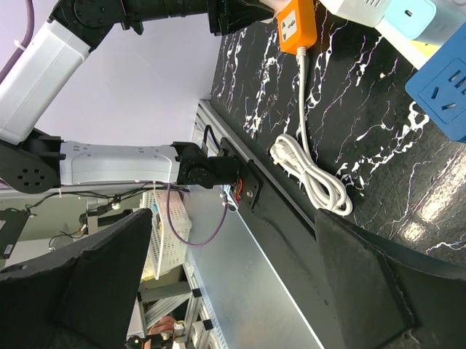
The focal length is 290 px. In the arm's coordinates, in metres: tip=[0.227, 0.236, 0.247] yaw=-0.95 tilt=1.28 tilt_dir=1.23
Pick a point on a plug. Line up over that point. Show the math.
Plug: pixel (445, 90)
Where the gripper would land: (461, 201)
Error right in the image ≈ 0.034 m, after correcting for the viewing angle (in raw pixels, the point is left of the landing spot)
Error up in the image ≈ 0.078 m
Image right, in the arm's axes = (cos(yaw), sin(yaw)) = (cos(-0.95), sin(-0.95)) = (0.582, -0.813)
Image up, in the arm's axes = (-sin(yaw), cos(yaw)) = (0.813, 0.582)
Move = error right × image right + error up × image up = 0.034 × (0.582, -0.813) + 0.078 × (0.813, 0.582) = (0.083, 0.018) m
Target = tip + move = (0.227, 0.236) + (0.083, 0.018) = (0.310, 0.254) m
Distance to move = √(0.083² + 0.018²) = 0.085 m
Already lined up (within 0.02 m)? 0.085 ≥ 0.02, so no
